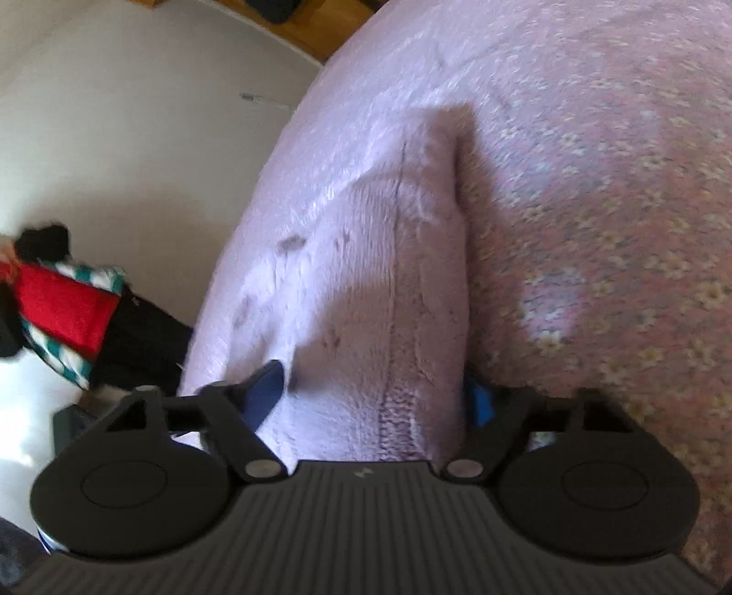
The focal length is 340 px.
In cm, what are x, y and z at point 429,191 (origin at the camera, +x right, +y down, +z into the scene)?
(3.3, -4.9, 17.2)

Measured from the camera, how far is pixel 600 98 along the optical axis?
0.478 feet

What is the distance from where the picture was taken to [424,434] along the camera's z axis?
0.106 metres

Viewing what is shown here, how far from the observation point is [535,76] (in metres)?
0.199

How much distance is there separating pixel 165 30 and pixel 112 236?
1939 millimetres

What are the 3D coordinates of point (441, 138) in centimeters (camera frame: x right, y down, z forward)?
(5.5, -10.7, 22.8)

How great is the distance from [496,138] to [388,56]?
1.489ft

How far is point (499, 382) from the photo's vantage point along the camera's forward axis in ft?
0.469

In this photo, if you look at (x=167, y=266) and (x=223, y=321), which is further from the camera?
(x=167, y=266)

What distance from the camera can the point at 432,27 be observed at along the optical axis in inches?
16.82

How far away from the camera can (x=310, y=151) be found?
0.601 m

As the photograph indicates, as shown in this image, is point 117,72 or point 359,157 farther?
point 117,72

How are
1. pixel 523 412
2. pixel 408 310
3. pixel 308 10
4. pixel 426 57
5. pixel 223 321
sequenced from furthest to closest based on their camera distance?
pixel 308 10
pixel 223 321
pixel 426 57
pixel 408 310
pixel 523 412

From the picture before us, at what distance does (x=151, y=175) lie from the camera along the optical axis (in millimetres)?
1650

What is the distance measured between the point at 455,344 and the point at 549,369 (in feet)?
0.144

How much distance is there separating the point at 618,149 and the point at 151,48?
2.992m

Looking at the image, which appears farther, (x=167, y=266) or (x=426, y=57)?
(x=167, y=266)

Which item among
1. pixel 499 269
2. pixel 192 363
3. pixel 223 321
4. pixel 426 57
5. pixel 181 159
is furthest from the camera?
pixel 181 159

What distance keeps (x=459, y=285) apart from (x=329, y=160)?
394 millimetres

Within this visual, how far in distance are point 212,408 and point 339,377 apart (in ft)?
0.193

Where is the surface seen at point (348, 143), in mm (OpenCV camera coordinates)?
(-25, -199, 450)

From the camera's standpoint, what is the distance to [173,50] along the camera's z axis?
1889mm

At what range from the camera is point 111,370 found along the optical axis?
93.5 cm
